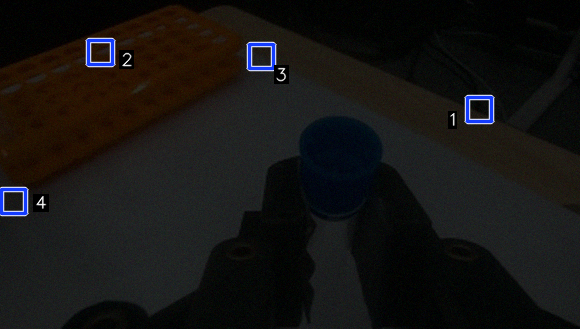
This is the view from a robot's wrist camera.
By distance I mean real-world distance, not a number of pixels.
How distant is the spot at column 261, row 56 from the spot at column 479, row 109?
Approximately 47.3 in.
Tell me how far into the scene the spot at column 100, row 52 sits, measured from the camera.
Somewhere near 15.1 in.
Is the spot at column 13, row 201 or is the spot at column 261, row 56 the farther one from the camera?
The spot at column 261, row 56 is further away.
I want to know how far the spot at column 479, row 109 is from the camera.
55.8 in from the camera.
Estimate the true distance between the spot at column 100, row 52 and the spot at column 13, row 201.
Close to 6.4 in.
